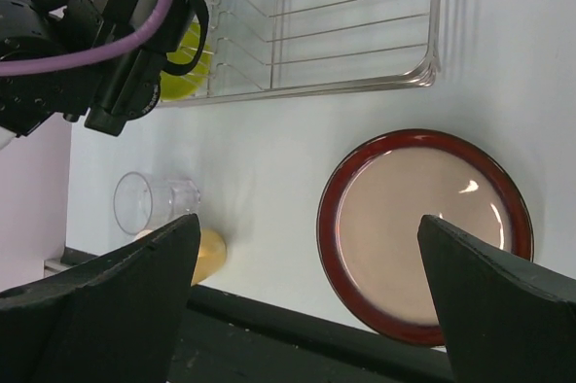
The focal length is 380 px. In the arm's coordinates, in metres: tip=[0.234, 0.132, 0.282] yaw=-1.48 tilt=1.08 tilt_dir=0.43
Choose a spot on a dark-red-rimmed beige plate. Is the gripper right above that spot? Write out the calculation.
Dark-red-rimmed beige plate: at (406, 175)
Where the gripper would land: (448, 205)
Error right in the picture ≈ -0.037 m
Error up in the picture ≈ 0.031 m
Picture right, in the arm's axes = (cos(yaw), sin(yaw)) = (cos(-1.48), sin(-1.48)) = (0.091, -0.996)
Picture up, in the arm's axes = (-sin(yaw), cos(yaw)) = (0.996, 0.091)
Move = error right * picture right + error up * picture up = -0.037 * (0.091, -0.996) + 0.031 * (0.996, 0.091) = (0.028, 0.040) m
Goal = tip + move = (0.234, 0.132) + (0.028, 0.040) = (0.262, 0.172) m
Length of the move = sqrt(0.028^2 + 0.040^2) = 0.049 m
Lined up (within 0.02 m)? 0.049 >= 0.02, so no
